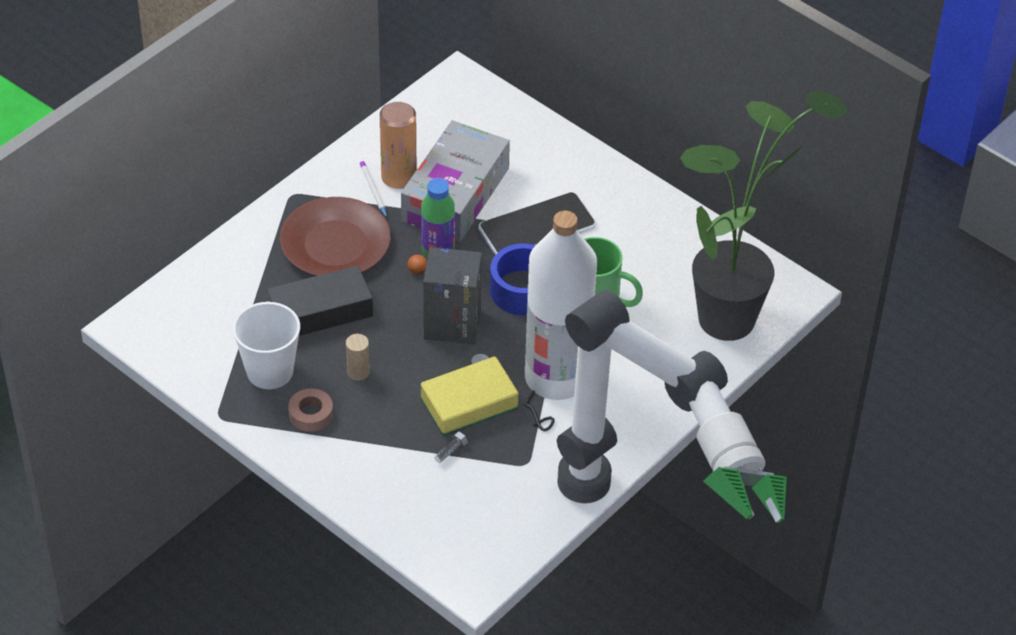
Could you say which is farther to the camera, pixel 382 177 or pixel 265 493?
pixel 265 493

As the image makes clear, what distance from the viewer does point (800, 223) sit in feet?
11.810

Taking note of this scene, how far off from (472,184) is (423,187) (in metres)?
0.071

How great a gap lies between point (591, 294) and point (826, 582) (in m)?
1.142

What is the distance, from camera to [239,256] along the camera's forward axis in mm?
3488

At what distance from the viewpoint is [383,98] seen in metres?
5.004

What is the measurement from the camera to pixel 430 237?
3456 mm

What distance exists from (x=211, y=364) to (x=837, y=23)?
3.196 ft

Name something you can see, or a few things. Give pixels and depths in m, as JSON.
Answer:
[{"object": "box", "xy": [325, 299], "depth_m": 3.383}]

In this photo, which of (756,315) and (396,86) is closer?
(756,315)

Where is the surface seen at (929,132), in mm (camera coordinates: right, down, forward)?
(846, -371, 4911)

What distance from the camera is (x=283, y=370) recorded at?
10.828ft

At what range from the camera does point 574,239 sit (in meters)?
3.133

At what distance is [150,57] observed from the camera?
3.496 meters

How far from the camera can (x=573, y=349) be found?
325.1 cm

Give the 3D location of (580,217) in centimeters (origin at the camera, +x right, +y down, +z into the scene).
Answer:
(10.5, -14.4, 353.9)

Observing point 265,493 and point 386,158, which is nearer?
point 386,158

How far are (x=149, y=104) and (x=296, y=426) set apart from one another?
0.580 meters
